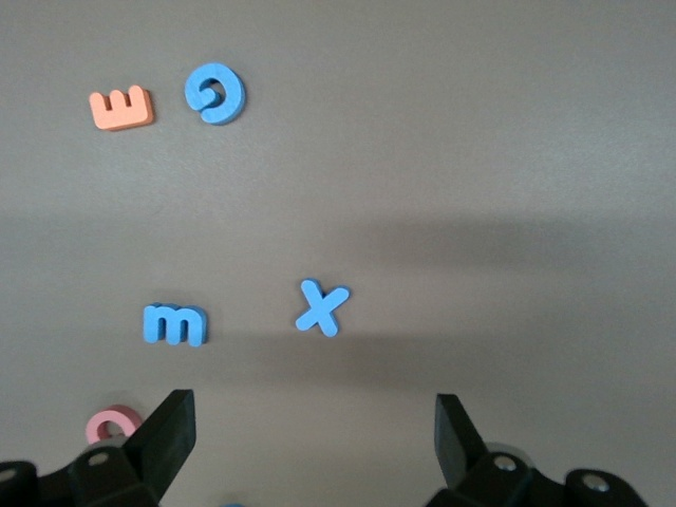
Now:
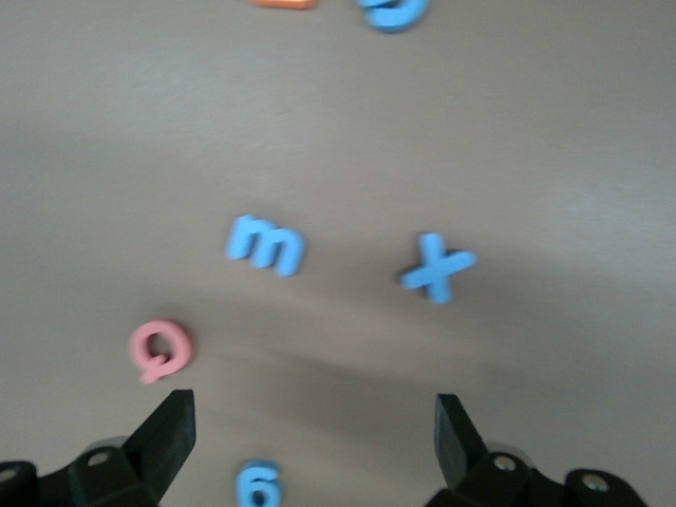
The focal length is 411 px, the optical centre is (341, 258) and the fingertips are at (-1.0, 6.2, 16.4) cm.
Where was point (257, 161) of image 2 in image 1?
[148, 256]
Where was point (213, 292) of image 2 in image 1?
[144, 374]
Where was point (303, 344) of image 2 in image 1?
[231, 399]
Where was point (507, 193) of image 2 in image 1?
[362, 229]
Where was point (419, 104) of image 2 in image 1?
[267, 175]
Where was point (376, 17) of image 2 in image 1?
[210, 115]
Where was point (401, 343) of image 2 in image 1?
[312, 377]
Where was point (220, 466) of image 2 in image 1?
out of view
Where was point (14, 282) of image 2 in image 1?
out of view
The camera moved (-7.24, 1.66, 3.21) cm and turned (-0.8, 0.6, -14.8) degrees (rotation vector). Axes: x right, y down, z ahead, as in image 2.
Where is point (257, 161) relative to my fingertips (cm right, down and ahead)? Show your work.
In image 1: (148, 256)
Lens distortion: small
Without the rotation = (148, 256) rotated by (0.8, -0.6, 14.8) degrees = (150, 200)
Disparity in x = 150 − 257 = -107 px
Pixels from centre = 150 − 341 = -191 px
Depth = (focal length × move right − pixels from centre × move ahead) / disparity = (411 × (-7.24) − (-191) × 3.21) / (-107) = (-2975.64 − (-613.11)) / (-107) = -2362.53 / (-107) = 22.1 cm
Right of the camera = (x − centre x) × depth / focal length = (257 − 341) × 22.1 / 411 = -4.5 cm
Down from the camera = (y − centre y) × depth / focal length = (161 − 258) × 22.1 / 411 = -5.2 cm
Offset = (right, down, depth) − fingertips = (-4.5, -5.2, 22.1) − (-1.0, 6.2, 16.4) = (-3.5, -11.4, 5.7) cm
Between the fingers? no
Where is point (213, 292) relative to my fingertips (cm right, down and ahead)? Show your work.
In image 1: (144, 374)
Lens distortion: small
Without the rotation = (144, 374) rotated by (0.8, -0.6, 14.8) degrees = (117, 314)
Disparity in x = 117 − 213 = -96 px
Pixels from centre = 117 − 341 = -224 px
Depth = (focal length × move right − pixels from centre × move ahead) / disparity = (411 × (-7.24) − (-224) × 3.21) / (-96) = (-2975.64 − (-719.04)) / (-96) = -2256.6 / (-96) = 23.5 cm
Right of the camera = (x − centre x) × depth / focal length = (213 − 341) × 23.5 / 411 = -7.3 cm
Down from the camera = (y − centre y) × depth / focal length = (292 − 258) × 23.5 / 411 = 1.9 cm
Offset = (right, down, depth) − fingertips = (-7.3, 1.9, 23.5) − (-1.0, 6.2, 16.4) = (-6.3, -4.3, 7.1) cm
Between the fingers? no
